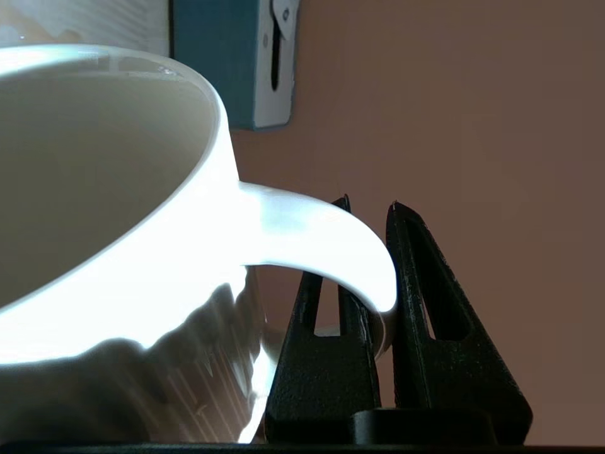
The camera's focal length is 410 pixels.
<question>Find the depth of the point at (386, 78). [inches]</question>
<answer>Its depth is about 17.6 in.</answer>
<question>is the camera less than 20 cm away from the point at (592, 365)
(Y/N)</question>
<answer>N</answer>
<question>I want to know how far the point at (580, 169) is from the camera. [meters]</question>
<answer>The depth is 0.399 m.</answer>
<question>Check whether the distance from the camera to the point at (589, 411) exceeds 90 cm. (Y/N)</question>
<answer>N</answer>
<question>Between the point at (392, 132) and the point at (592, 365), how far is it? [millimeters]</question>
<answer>I'd say 363 mm.</answer>
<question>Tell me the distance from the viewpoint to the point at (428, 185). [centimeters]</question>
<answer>The point at (428, 185) sits about 46.1 cm away.</answer>
